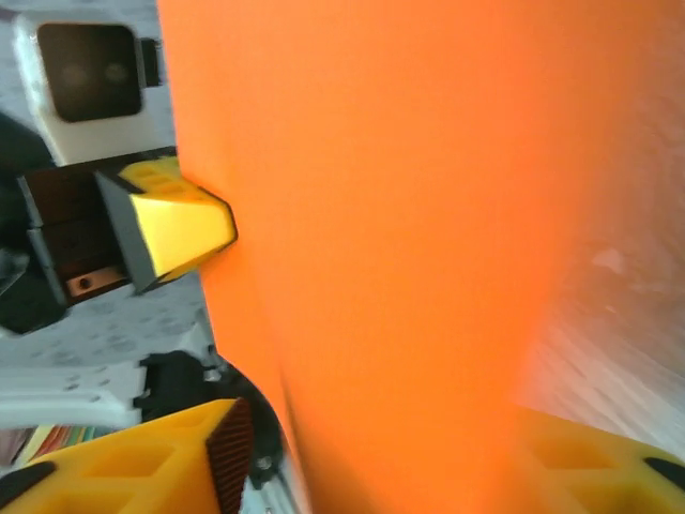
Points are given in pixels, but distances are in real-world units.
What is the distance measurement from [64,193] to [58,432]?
2.126ft

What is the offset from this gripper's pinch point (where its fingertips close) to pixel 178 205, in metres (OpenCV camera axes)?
(-0.066, -0.056, 0.070)

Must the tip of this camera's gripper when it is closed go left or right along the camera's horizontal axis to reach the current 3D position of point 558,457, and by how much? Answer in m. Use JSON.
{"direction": "right", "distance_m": 0.036}

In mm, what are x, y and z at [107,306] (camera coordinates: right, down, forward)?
(-407, 85, 715)

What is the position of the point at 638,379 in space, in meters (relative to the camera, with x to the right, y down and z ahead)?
(0.190, 0.079, 0.267)

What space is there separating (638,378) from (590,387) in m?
0.029

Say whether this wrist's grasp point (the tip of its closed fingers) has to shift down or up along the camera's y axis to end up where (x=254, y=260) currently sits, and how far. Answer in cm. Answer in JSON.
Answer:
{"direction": "up", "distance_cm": 3.4}

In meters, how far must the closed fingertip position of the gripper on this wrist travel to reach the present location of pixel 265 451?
0.446

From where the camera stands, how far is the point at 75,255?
0.200 metres

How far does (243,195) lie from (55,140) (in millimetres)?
106

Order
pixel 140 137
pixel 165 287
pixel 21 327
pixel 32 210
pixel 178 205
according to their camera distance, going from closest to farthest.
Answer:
pixel 178 205 → pixel 32 210 → pixel 140 137 → pixel 21 327 → pixel 165 287

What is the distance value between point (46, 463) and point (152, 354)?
1.510ft

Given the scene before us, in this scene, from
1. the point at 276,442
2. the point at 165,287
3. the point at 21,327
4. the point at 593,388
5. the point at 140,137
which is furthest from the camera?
the point at 165,287

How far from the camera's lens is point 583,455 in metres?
0.067

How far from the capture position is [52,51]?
0.573 ft

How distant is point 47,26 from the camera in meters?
0.170

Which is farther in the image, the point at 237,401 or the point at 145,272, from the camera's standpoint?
the point at 145,272

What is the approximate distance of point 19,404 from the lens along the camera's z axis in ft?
1.341

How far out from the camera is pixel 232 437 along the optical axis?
0.081m

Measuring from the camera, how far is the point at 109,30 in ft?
0.607

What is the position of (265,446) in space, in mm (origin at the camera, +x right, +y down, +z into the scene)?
(-92, 221, 489)

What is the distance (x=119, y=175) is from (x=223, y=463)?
5.77 inches

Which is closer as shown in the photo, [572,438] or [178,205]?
[572,438]

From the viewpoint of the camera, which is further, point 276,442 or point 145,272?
point 276,442

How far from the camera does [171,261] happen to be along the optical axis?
0.170 meters

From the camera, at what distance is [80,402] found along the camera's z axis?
1.378 ft

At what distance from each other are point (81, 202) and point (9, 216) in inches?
3.36
